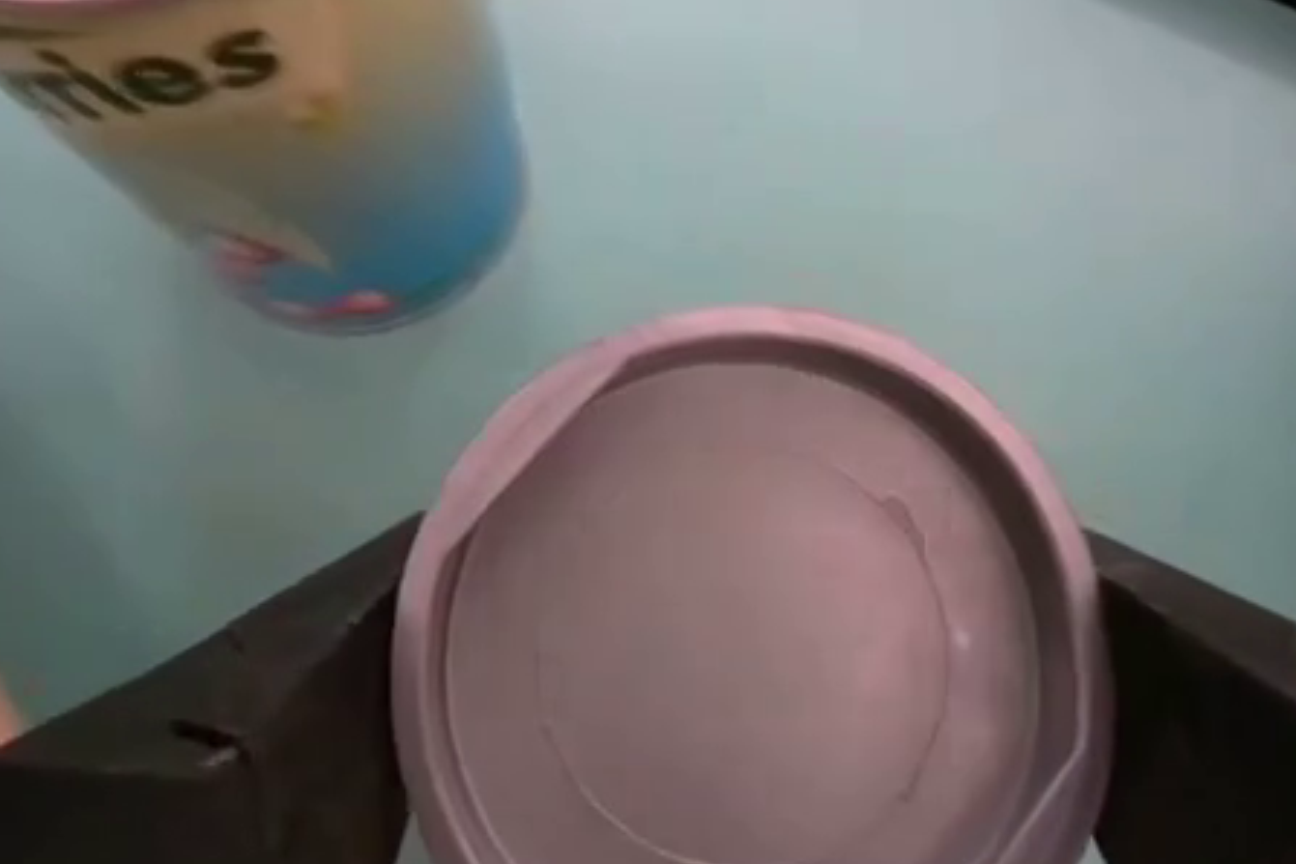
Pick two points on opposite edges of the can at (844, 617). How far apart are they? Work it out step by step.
Physical span ~ 6.4 cm
Endpoints: (401, 617), (1097, 617)
Span in the image = 1097 - 401 = 696 px
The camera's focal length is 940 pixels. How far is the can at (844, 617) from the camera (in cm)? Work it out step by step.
Distance = focal length * physical span / span in the image = 940 * 6.4 / 696 = 8.6 cm
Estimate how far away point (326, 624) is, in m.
0.075
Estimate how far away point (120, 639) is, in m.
0.166
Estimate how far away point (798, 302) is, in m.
0.187
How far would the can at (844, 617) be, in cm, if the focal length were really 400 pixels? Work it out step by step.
Distance = focal length * physical span / span in the image = 400 * 6.4 / 696 = 3.7 cm
